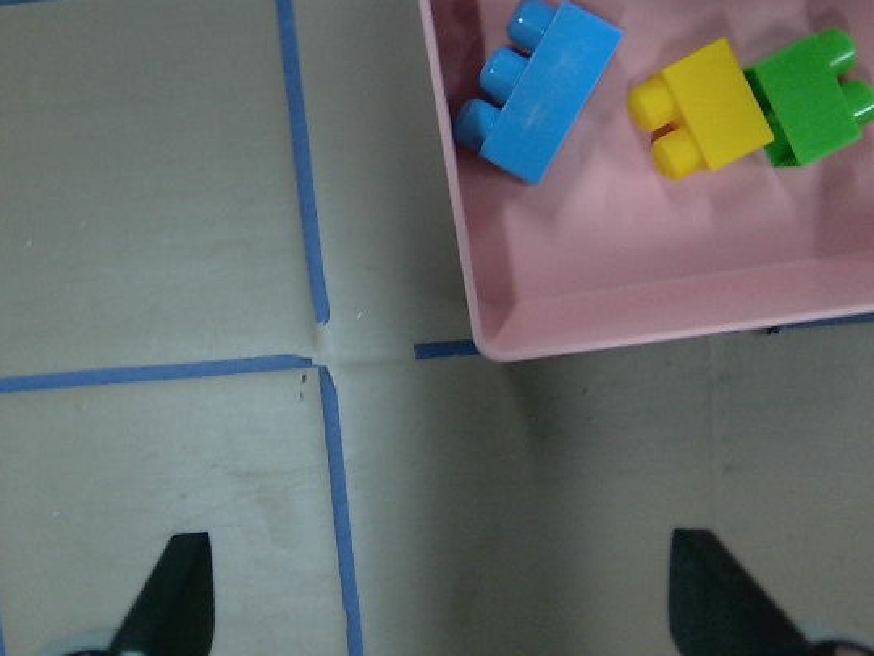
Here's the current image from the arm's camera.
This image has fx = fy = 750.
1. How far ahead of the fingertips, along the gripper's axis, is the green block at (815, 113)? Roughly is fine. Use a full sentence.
Counting only the direction the gripper points, the green block at (815, 113) is ahead of the jaw tips by 26 cm.
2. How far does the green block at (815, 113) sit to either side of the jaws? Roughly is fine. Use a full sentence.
Lining my fingers up with the green block at (815, 113) takes a sideways move of 22 cm to the right.
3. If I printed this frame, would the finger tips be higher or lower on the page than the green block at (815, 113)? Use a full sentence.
The finger tips are lower in the frame.
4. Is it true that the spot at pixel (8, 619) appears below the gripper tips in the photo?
Yes.
